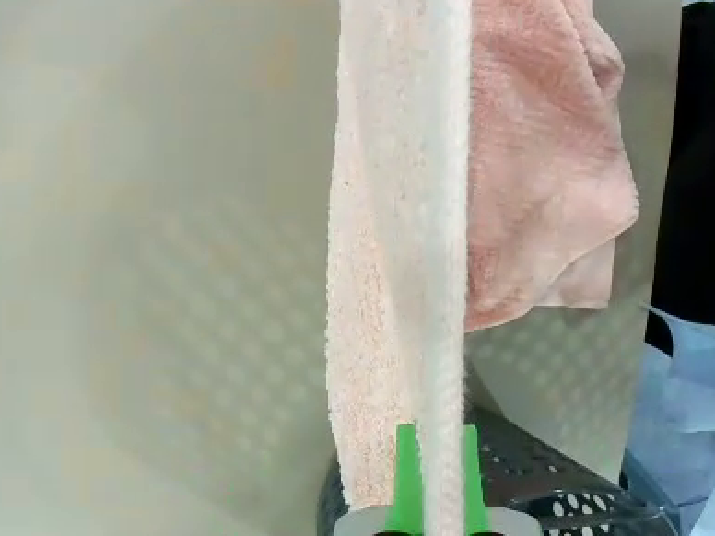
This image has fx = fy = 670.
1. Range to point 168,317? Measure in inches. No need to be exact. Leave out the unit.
18
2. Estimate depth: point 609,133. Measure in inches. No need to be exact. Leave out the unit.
18
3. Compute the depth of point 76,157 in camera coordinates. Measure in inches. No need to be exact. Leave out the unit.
17
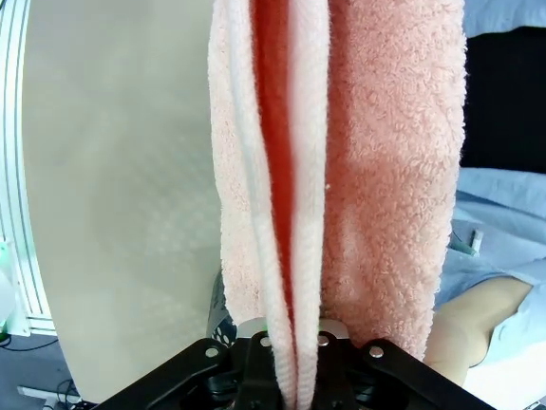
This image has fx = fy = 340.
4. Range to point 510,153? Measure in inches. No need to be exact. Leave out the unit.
13
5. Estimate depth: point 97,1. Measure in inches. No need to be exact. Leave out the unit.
15
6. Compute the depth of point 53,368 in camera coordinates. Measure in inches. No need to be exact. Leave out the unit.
58
